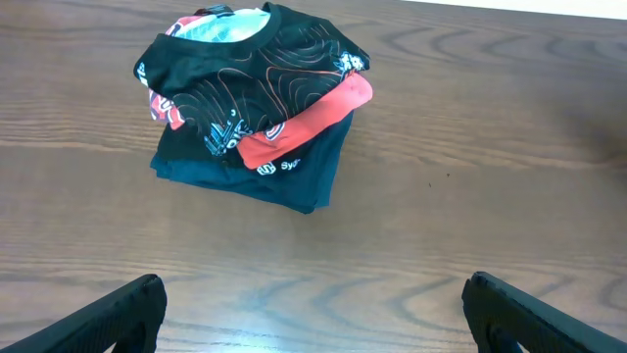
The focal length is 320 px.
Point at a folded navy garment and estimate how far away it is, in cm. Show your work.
Pixel: (293, 176)
Edge pixels: (133, 69), (351, 123)
Size in the image = sqrt((351 - 133)**2 + (123 - 69)**2) = 225 px
True size ~ 29.2 cm
Distance = focal length * true size / size in the image = 320 * 29.2 / 225 = 41.5 cm
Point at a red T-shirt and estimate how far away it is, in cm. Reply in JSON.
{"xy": [313, 112], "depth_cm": 42.0}
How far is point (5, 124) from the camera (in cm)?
48.7
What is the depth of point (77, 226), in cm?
45.1
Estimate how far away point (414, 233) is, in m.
0.492
